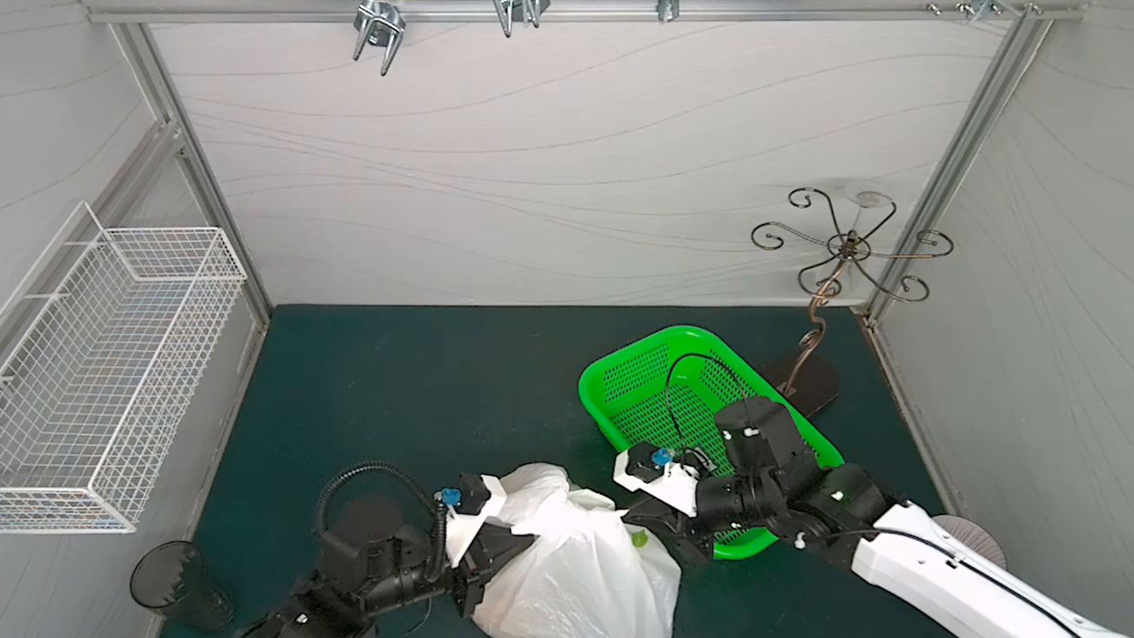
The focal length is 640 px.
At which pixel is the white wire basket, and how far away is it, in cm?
(61, 415), 69.2 cm
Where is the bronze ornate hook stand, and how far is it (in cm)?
(804, 379), 107.2 cm
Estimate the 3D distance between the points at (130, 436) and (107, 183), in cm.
41.8
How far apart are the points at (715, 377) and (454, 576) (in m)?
0.605
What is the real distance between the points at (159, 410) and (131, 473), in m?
0.070
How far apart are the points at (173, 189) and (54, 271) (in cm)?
31.1
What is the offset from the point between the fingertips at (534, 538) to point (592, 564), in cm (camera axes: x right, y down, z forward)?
6.4, 2.3, -2.2
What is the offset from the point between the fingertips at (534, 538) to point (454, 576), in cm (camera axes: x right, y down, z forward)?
-7.8, 2.1, -6.7
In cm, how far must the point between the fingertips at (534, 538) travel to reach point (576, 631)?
12.9
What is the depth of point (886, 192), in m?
0.930
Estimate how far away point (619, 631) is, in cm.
72.4
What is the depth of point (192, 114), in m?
0.957
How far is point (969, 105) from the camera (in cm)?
96.1
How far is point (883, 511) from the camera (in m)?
0.532
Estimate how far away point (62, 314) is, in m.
0.705
